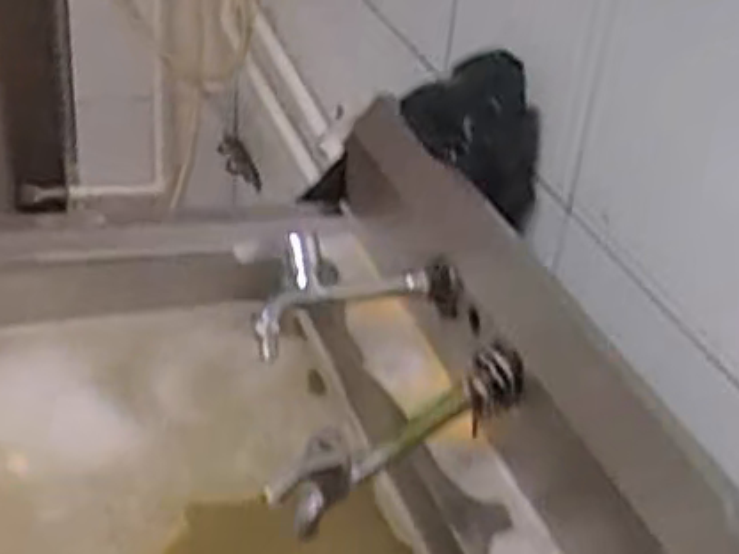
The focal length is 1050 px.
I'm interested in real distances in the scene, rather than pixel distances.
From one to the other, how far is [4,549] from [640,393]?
46.3 centimetres

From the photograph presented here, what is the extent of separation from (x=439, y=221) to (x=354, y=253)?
125 millimetres

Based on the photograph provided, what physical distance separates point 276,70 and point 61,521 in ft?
4.50

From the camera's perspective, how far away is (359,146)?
118.1 cm

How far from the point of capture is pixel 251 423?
92.0 cm

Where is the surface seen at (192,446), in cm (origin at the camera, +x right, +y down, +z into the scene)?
(-14.8, 14.2, 88.1)

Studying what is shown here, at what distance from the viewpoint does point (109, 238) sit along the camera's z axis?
3.280 feet

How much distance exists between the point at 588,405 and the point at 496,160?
37.8cm

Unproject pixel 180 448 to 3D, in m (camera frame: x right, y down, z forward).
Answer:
(-0.158, 0.144, 0.878)

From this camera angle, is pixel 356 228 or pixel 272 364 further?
pixel 356 228

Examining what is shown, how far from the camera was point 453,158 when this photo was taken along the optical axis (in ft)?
3.31

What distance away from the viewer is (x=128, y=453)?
86.2 cm

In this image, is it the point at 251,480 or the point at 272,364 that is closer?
the point at 251,480

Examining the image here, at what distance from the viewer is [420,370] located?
0.91m

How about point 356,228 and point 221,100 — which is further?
point 221,100

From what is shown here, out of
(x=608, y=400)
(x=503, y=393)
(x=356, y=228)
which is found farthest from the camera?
(x=356, y=228)

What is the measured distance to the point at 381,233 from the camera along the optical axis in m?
1.08

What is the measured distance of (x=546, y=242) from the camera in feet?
3.33

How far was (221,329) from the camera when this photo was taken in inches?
40.92

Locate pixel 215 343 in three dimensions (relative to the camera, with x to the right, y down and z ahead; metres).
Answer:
(-0.144, 0.063, 0.985)

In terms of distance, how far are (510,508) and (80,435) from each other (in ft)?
1.17

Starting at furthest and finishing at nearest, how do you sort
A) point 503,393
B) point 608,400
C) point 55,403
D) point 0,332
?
point 0,332, point 55,403, point 503,393, point 608,400
